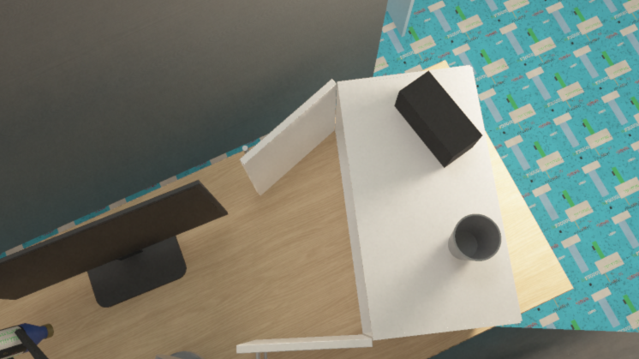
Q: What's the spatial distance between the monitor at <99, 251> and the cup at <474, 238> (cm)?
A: Roughly 73cm.
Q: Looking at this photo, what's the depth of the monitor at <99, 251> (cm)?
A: Its depth is about 118cm.
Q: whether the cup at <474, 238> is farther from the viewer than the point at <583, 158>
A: No.
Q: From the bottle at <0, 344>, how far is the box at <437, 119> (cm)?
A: Estimated: 91cm.
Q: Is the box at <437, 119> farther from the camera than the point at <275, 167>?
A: No.
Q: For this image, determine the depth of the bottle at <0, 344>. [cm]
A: Estimated at 110cm.
